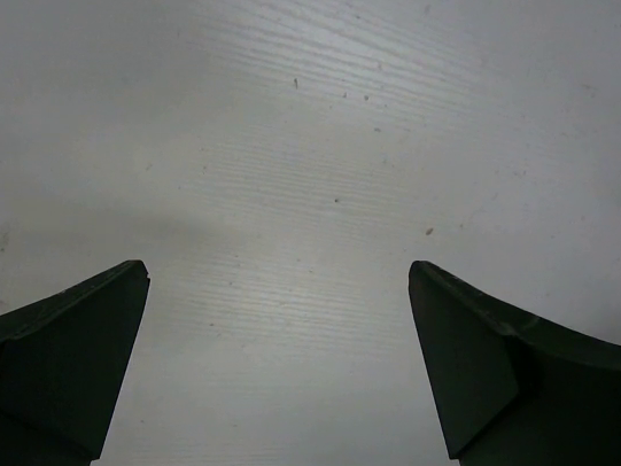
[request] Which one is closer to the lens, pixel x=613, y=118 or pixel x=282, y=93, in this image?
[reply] Pixel x=282, y=93 is closer.
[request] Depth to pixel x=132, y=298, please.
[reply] It's 13.8cm away.
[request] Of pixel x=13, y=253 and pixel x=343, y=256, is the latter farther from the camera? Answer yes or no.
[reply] Yes
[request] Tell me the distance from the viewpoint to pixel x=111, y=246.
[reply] I'd say 24.3cm.
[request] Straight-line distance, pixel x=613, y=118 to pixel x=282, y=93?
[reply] Around 24.0cm, point to point.
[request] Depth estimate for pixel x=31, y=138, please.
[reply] It's 21.8cm away.
